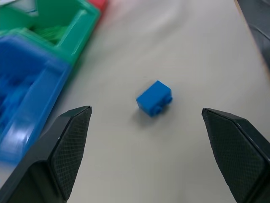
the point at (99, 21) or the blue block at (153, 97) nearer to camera blue block at (153, 97)
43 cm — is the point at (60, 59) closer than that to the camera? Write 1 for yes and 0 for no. 1
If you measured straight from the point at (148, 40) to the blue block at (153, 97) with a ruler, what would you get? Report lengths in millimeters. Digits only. 116
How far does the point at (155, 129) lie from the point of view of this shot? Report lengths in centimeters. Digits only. 16.4
